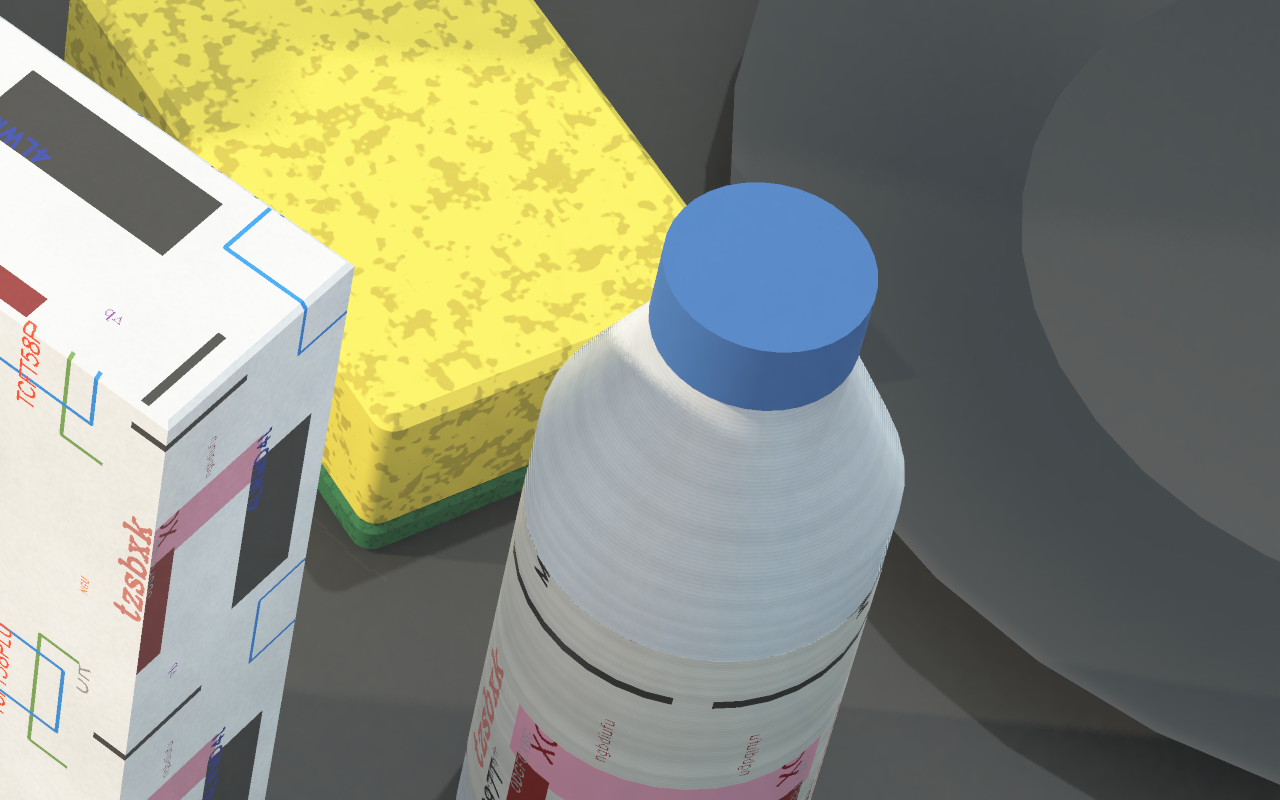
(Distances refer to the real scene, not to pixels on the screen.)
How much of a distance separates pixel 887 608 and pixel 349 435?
0.308 feet

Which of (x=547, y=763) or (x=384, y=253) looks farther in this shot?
(x=384, y=253)

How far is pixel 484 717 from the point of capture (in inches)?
32.58

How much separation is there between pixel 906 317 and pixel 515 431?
0.251 feet

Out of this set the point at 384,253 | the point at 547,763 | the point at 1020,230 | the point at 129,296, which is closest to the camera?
the point at 129,296

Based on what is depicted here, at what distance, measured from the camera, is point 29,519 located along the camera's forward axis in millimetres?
714

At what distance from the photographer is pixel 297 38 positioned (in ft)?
2.967

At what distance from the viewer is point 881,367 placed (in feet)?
2.975

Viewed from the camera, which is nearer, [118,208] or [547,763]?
[118,208]

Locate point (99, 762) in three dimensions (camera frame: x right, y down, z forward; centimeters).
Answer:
(-7.3, 4.9, 74.2)

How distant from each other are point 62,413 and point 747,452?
10.9 centimetres

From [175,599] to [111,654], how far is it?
13mm

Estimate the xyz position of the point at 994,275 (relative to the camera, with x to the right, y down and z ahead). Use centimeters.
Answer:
(6.0, -2.1, 93.3)

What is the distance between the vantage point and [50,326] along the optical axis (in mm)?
686

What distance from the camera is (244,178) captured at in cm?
88.4

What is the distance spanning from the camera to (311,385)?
28.06 inches

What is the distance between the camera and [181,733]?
75.0cm

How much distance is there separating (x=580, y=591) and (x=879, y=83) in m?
0.194

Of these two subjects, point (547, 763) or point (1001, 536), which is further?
point (1001, 536)

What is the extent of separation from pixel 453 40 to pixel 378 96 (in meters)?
0.018

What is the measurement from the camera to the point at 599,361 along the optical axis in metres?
0.774

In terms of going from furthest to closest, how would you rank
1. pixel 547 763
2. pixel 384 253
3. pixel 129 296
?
pixel 384 253 > pixel 547 763 > pixel 129 296

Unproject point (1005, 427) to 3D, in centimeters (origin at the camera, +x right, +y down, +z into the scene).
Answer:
(6.0, 0.5, 90.8)
